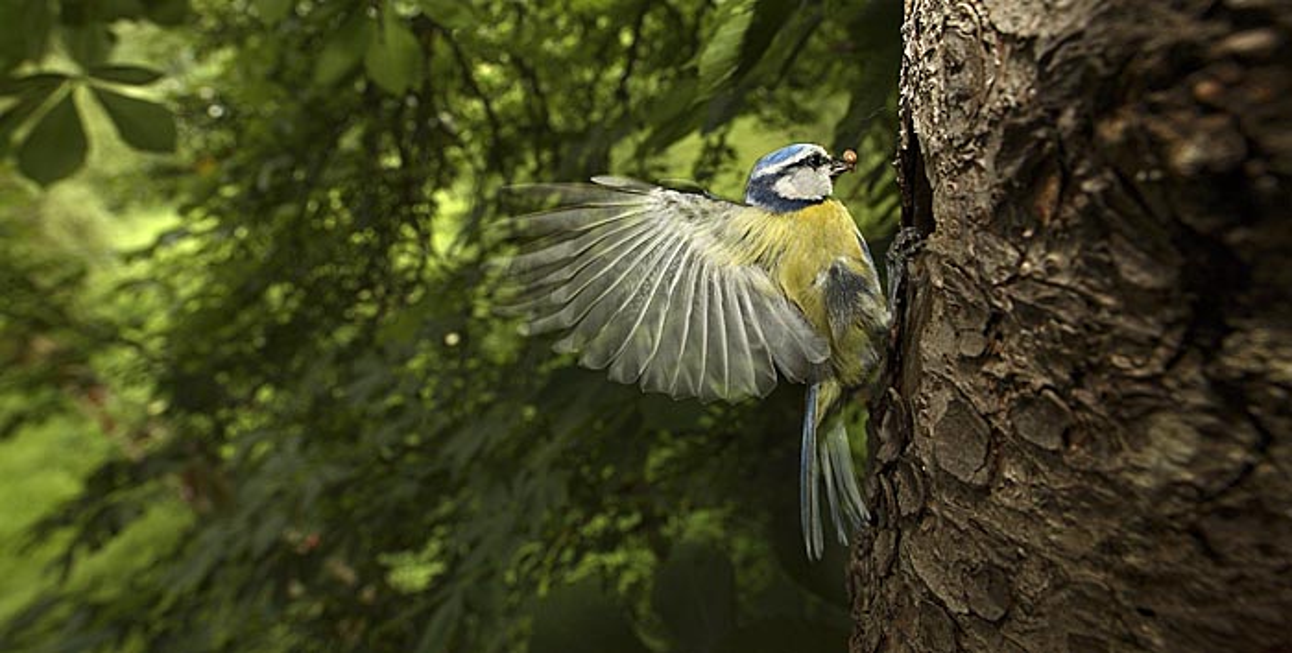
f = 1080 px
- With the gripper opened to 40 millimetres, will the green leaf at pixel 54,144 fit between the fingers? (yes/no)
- no
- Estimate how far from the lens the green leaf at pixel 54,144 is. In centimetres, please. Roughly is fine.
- Estimated at 96 centimetres.
